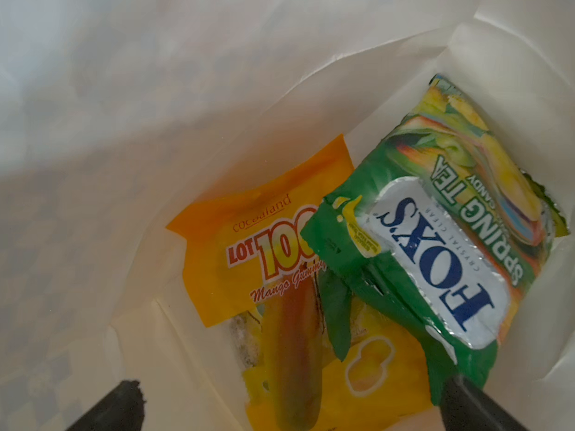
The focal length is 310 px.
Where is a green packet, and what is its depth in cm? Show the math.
Pixel: (438, 227)
Edges: (348, 178), (510, 324)
Apparent size = sqrt((510 - 348)^2 + (324 - 178)^2) = 218 px
Actual size: about 10.4 cm
Distance from the camera = focal length * actual size / apparent size = 310 * 10.4 / 218 = 14.8 cm
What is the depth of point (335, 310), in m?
0.181
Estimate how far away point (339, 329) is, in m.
0.183
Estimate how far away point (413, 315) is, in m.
0.161
